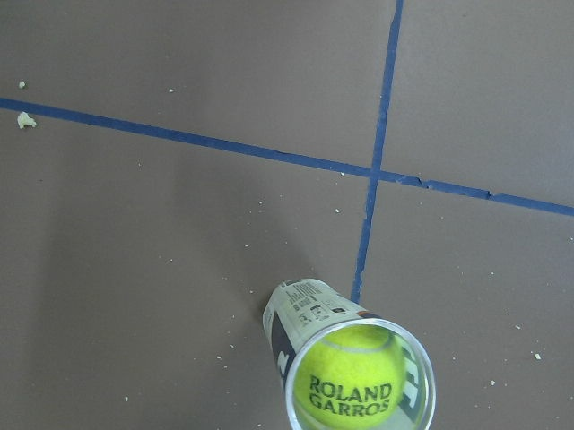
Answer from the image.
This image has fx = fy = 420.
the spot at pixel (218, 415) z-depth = 40.5 centimetres
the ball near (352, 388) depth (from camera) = 22.8 centimetres
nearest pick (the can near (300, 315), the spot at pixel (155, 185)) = The can near (300, 315)
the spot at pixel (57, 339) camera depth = 39.0 centimetres
